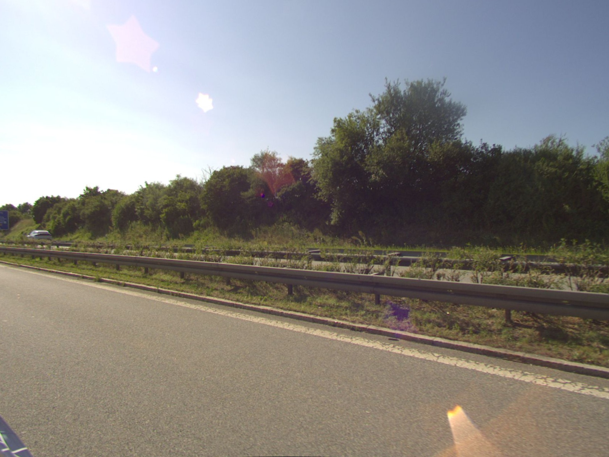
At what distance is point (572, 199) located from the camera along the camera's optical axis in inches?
777

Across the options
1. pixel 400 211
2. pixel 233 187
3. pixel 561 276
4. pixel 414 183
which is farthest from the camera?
pixel 233 187

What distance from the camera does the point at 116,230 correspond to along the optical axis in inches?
2112

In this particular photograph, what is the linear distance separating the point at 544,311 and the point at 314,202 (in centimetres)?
2608

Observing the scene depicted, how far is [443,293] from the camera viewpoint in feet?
18.0

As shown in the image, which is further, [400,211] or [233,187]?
[233,187]

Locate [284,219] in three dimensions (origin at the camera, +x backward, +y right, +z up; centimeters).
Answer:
(-3274, -175, 80)

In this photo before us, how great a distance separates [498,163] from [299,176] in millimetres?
15225

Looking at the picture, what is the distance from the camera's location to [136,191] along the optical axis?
171 feet

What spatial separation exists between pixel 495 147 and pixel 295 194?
14.5m

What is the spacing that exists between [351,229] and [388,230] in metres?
2.89

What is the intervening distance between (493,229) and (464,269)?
16.7 m

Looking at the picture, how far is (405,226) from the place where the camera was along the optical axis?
25086 millimetres

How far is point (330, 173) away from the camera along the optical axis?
2502 centimetres

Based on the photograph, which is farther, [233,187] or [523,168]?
[233,187]

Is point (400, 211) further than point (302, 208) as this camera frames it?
No

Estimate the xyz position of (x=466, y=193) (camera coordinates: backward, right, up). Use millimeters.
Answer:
(-22530, 9427, 1976)

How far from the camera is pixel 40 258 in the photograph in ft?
60.2

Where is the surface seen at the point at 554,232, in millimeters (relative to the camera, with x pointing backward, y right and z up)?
(-19434, 12452, -184)

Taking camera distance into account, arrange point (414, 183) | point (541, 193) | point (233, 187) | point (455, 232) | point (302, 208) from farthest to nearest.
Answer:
point (233, 187) → point (302, 208) → point (414, 183) → point (455, 232) → point (541, 193)

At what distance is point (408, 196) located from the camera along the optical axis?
1030 inches

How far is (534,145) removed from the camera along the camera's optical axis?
2298 centimetres

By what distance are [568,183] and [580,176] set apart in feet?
2.20
